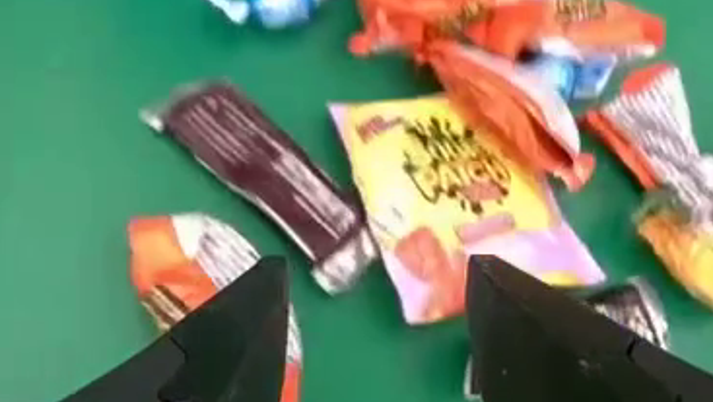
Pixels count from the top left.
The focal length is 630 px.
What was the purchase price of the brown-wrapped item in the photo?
The photo does not show what the brown-wrapped item cost, so I cannot tell.
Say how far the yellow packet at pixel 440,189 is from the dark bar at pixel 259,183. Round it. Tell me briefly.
Approximately 6 cm.
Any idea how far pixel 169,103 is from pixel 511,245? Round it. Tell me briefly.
Just about 12 cm.
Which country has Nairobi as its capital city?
Nairobi is the capital city of Kenya.
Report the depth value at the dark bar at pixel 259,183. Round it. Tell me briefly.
It's about 20 cm away.
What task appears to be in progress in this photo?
Picking up wrapped candy.
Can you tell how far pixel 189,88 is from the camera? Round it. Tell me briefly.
The depth is 21 cm.
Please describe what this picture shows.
A dark two-fingered gripper is positioned above a green surface scattered with wrapped sweets, including a yellow and pink packet, a dark brown bar and several orange-wrapped pieces.
